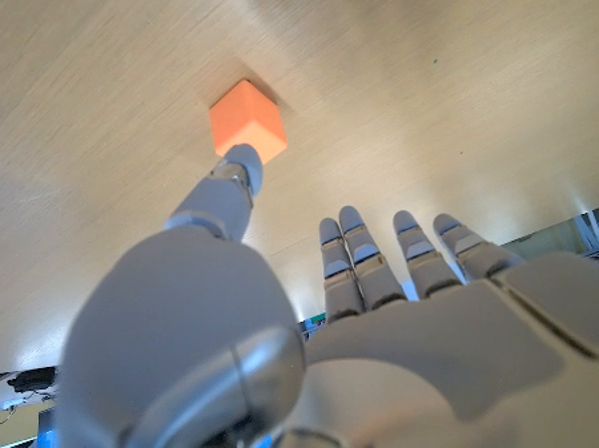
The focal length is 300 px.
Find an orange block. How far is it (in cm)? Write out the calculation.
Position in the image: (245, 120)
Edges: (210, 127), (280, 118)
Span in pixels = √((280 − 210)² + (127 − 118)²) = 71 px
True span ≈ 5.4 cm
Depth = focal length × true span / span in pixels = 300 × 5.4 / 71 = 22.8 cm
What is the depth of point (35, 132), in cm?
21.8
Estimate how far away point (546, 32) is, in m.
0.257
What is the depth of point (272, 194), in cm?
37.9
